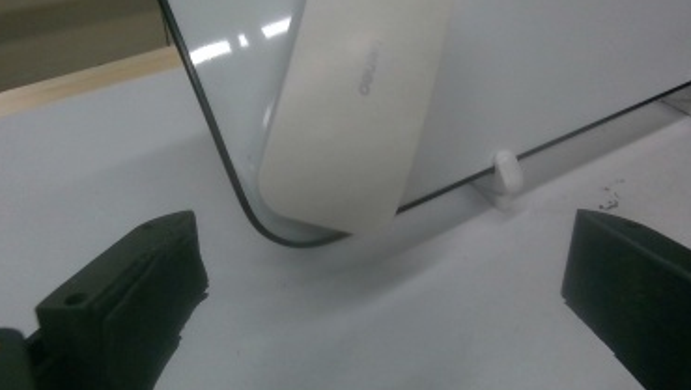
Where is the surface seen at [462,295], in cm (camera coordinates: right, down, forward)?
(5.8, 5.0, 20.1)

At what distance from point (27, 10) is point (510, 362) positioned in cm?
136.2

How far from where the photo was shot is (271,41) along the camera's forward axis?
178 millimetres

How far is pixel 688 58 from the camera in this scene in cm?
26.1

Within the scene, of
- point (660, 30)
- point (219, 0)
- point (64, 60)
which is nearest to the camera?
point (219, 0)

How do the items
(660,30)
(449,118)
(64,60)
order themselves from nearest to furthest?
(449,118) < (660,30) < (64,60)

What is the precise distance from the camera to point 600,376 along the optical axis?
0.172 m

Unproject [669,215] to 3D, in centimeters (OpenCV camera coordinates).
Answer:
(17.9, 1.1, 22.4)

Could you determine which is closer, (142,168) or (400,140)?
(400,140)

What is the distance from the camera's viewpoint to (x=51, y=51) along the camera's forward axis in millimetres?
1112

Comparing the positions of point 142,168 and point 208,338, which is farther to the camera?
point 142,168

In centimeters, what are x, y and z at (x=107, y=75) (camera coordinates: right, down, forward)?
(-23.7, -11.9, 40.1)

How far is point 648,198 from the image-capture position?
0.233 m

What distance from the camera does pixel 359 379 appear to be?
177 millimetres

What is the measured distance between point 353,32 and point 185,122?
0.628 feet

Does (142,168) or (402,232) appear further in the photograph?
(142,168)

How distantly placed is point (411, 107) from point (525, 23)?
0.102 m

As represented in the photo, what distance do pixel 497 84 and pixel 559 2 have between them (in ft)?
0.212

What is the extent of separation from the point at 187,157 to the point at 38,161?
112 mm

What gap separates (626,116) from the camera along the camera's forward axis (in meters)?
0.283

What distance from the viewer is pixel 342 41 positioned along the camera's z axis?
166 millimetres

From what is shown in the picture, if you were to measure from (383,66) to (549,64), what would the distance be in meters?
0.117

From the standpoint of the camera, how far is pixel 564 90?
0.233 metres
